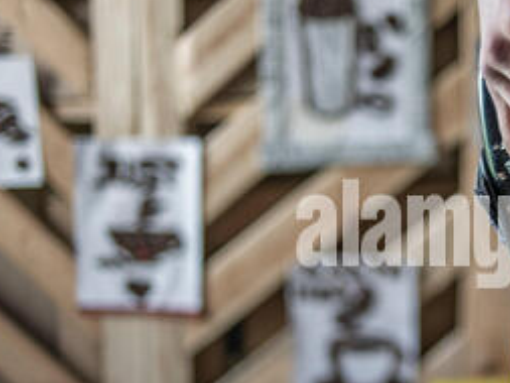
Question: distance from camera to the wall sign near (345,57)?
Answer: approximately 1.34 metres

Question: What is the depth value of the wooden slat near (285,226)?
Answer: approximately 1.37 metres

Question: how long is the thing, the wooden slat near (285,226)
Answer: approximately 0.46 metres

